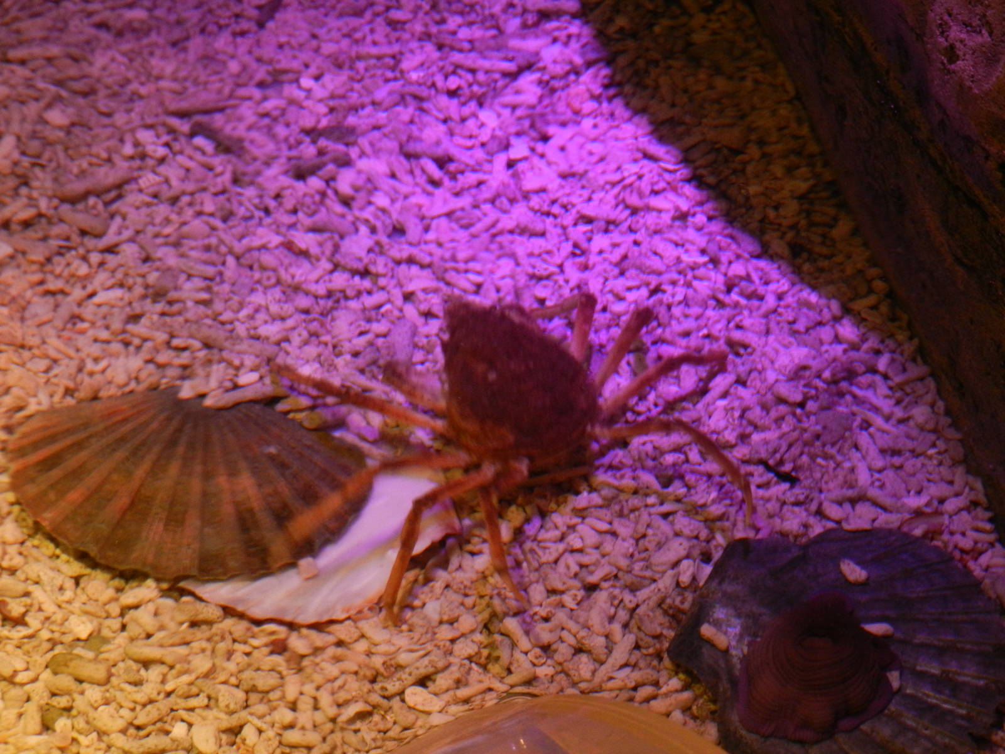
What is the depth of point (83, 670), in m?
1.016
